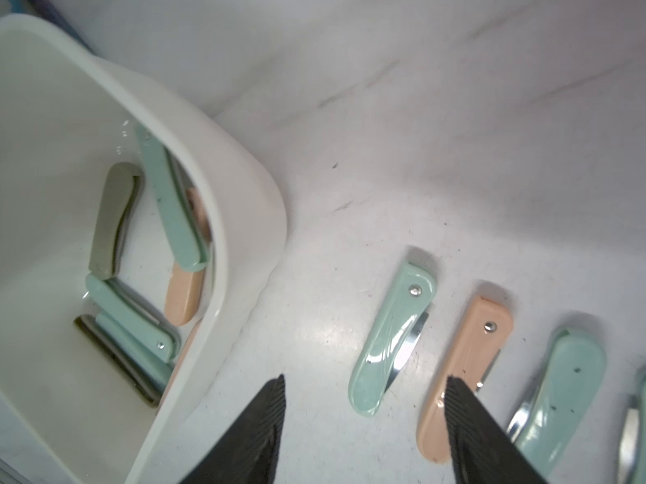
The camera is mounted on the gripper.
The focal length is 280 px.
1. What's the forward offset of the mint knife @ (389, 332) from the fingertips along the tool axis in cm? Answer in a sentence.
The remaining forward travel before the fingers are even with the mint knife @ (389, 332) is 5.5 cm.
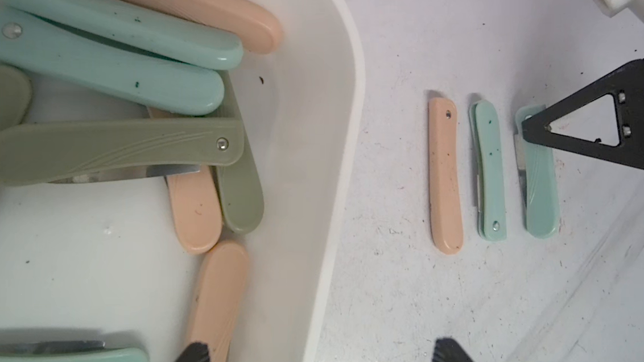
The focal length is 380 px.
2. What's the forward offset of the white storage box @ (340, 128) from the fingertips along the tool axis in cm? Answer in a sentence.
The remaining forward travel before the fingers are even with the white storage box @ (340, 128) is 8.6 cm.
